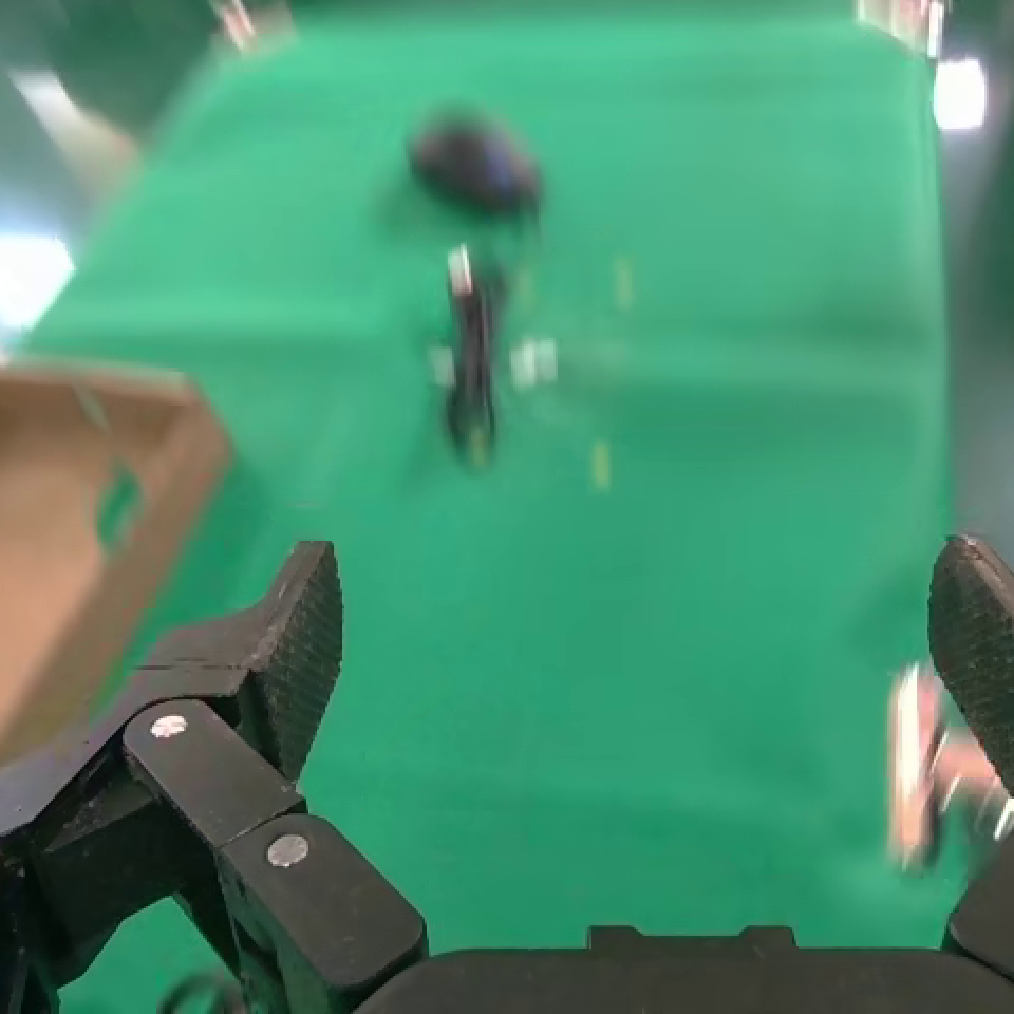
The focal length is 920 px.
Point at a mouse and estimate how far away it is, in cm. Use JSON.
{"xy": [476, 165], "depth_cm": 60.3}
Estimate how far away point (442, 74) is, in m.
0.743
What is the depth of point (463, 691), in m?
0.435
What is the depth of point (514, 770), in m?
0.410
